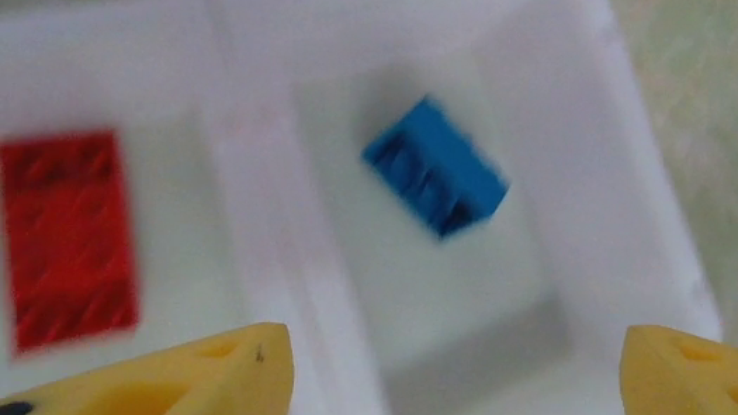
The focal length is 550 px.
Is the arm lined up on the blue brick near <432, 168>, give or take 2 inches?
yes
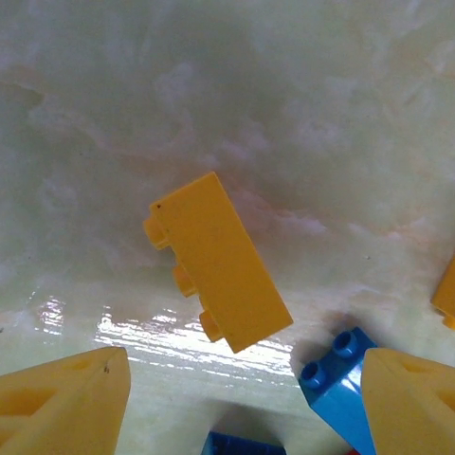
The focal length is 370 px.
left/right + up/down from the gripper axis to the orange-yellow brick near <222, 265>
It needs 0.3 inches left and 0.5 inches up.
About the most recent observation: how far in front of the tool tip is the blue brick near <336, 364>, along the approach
0.9 inches along the approach axis.
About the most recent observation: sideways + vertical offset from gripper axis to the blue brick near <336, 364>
About 1.3 inches right and 1.4 inches down.
